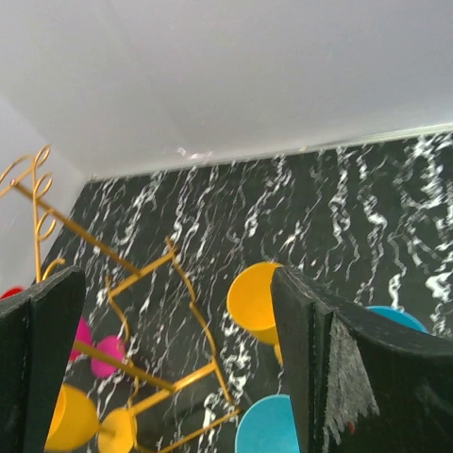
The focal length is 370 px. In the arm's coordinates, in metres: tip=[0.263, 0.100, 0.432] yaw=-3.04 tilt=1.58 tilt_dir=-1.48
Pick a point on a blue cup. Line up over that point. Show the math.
Blue cup: pixel (267, 428)
Where the gripper would land: (356, 445)
Gap right in the picture ≈ -0.064 m
Gap up in the picture ≈ 0.002 m
Picture right, in the arm's axes = (cos(yaw), sin(yaw)) = (cos(-3.04), sin(-3.04)) = (-0.995, -0.101)
Picture up, in the arm's axes = (-sin(yaw), cos(yaw)) = (0.101, -0.995)
Move = gap right · picture right + gap up · picture up = -0.064 · (-0.995, -0.101) + 0.002 · (0.101, -0.995) = (0.064, 0.004) m
Goal = tip + move = (0.263, 0.100) + (0.064, 0.004) = (0.327, 0.104) m
Length of the move = √(0.064² + 0.004²) = 0.064 m
Lined up before the move (within 0.02 m)? 0.064 ≥ 0.02, so no
